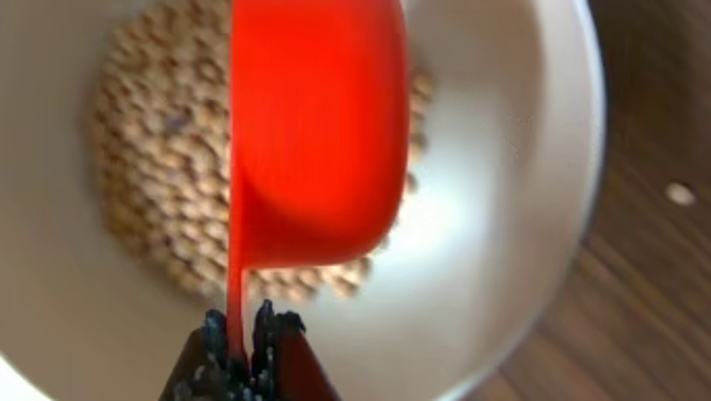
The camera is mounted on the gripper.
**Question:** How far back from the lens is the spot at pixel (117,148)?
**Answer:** 0.210 m

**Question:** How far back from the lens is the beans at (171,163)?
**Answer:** 0.209 m

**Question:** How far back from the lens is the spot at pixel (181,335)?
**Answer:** 0.200 m

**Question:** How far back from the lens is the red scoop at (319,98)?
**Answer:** 0.095 m

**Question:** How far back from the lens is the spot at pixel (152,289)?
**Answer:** 0.209 m

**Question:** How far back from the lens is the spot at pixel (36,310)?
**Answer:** 0.171 m

